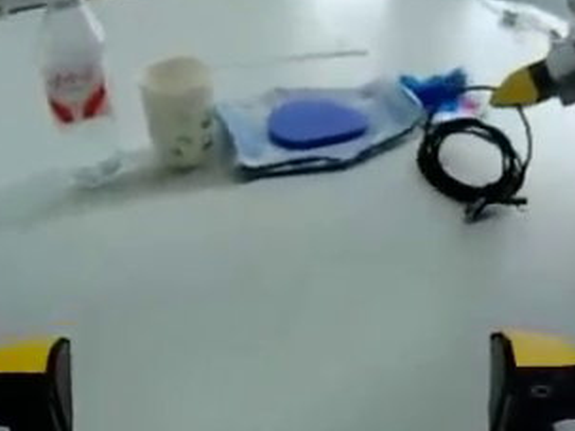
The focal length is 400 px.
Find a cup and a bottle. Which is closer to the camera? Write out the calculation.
Cup: at (188, 97), depth ≈ 29.8 cm
Bottle: at (70, 31), depth ≈ 24.7 cm
Depths: 24.7 < 29.8
Closer: bottle
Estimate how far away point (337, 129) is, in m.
0.391
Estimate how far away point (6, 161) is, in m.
0.340
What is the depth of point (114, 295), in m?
0.235
